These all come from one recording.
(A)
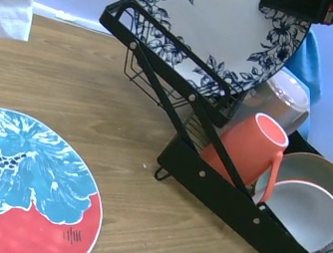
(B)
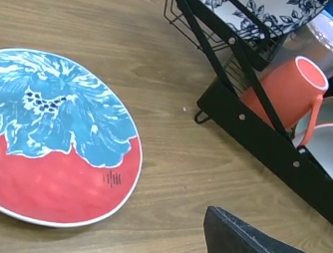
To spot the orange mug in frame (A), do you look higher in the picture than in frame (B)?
no

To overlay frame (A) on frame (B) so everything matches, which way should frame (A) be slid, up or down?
up

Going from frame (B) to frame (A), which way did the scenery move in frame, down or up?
down

